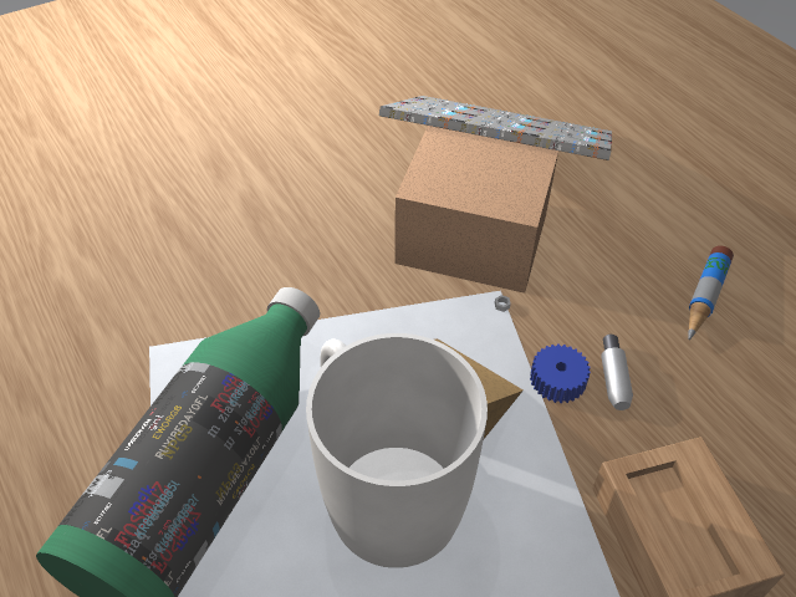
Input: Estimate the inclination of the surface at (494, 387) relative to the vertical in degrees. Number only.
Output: 49
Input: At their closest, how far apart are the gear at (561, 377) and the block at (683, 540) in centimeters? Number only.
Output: 6
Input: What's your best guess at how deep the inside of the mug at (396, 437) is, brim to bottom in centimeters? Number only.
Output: 10
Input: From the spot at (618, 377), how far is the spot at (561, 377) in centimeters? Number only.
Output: 3
